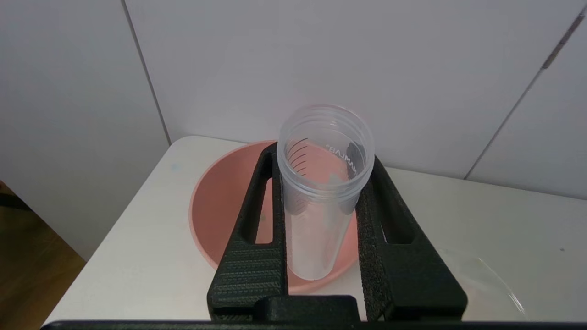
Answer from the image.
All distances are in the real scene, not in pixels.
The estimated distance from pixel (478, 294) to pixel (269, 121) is 28.1 cm.
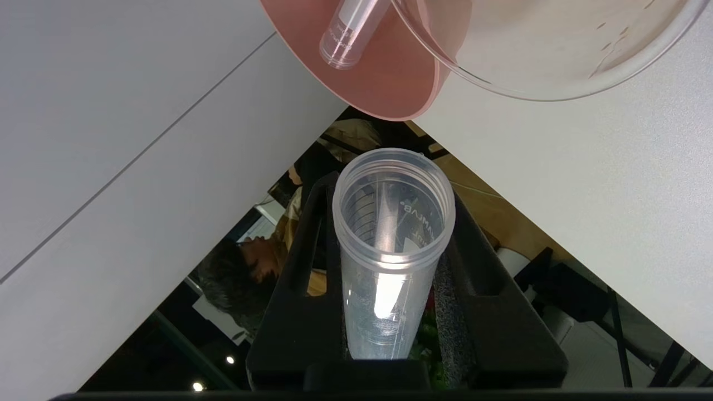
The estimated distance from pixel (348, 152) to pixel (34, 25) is 83.7 cm.
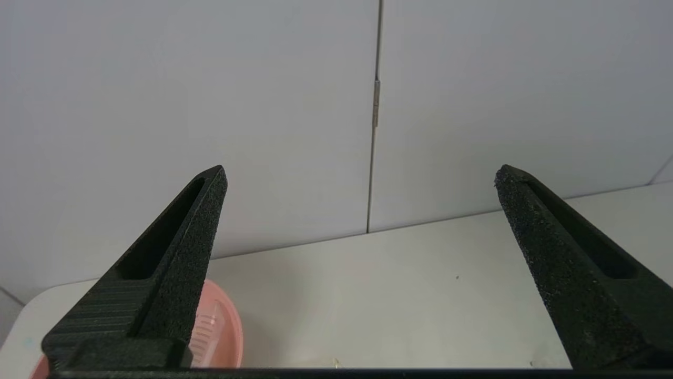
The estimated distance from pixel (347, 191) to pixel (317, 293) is 11.5 cm.
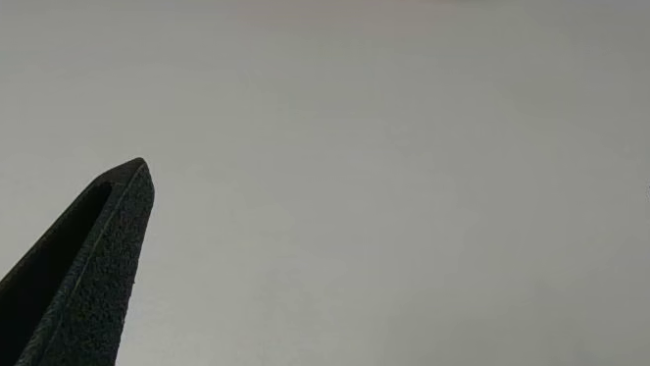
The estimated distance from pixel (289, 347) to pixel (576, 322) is 11.5 cm.
